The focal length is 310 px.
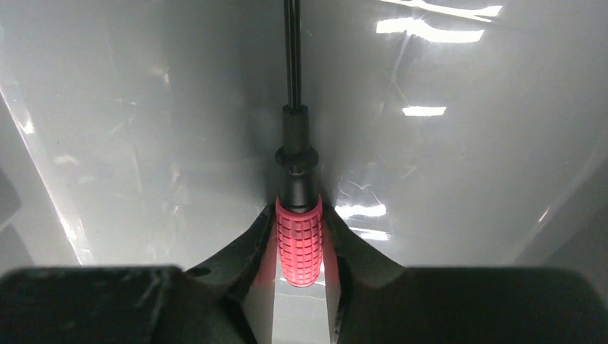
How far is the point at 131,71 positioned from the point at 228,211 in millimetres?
73

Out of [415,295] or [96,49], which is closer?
[415,295]

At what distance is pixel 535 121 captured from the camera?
0.388ft

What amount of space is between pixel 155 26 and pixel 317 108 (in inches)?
2.44

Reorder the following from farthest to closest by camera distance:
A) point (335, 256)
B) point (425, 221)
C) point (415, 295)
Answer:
point (425, 221) → point (335, 256) → point (415, 295)

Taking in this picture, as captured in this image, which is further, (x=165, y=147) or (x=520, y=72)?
(x=165, y=147)

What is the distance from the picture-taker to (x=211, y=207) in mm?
150

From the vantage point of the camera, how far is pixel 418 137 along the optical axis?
12.4cm

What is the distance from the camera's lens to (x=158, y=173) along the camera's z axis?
0.139 meters

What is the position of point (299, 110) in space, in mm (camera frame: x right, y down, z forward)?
(-2, -22, 108)

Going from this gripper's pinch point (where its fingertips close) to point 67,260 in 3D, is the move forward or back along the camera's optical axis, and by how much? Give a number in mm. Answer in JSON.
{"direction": "forward", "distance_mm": 24}

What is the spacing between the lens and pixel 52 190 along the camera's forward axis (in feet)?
0.482

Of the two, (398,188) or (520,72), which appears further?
(398,188)

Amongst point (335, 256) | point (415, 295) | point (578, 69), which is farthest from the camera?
point (578, 69)

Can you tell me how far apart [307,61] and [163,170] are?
8.1cm

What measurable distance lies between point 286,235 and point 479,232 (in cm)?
9.9

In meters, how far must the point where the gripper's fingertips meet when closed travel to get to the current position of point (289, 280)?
0.035

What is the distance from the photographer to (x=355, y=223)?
15.3 cm

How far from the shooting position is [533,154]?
0.127 meters

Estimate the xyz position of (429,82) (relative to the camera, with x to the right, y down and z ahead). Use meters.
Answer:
(0.045, -0.033, 0.110)

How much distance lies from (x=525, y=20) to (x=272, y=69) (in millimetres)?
84

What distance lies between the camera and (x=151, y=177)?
140 millimetres

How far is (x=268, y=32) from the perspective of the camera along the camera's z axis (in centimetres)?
10.2

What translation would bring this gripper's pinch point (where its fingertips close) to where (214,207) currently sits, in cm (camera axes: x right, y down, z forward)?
(-4.3, -0.2, 0.1)

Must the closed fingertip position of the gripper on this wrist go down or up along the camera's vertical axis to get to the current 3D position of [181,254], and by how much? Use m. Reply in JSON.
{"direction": "down", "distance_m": 0.027}

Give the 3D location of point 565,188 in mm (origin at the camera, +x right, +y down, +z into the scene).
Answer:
(118, 6, 137)

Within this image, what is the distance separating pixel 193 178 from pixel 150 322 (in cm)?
11.5
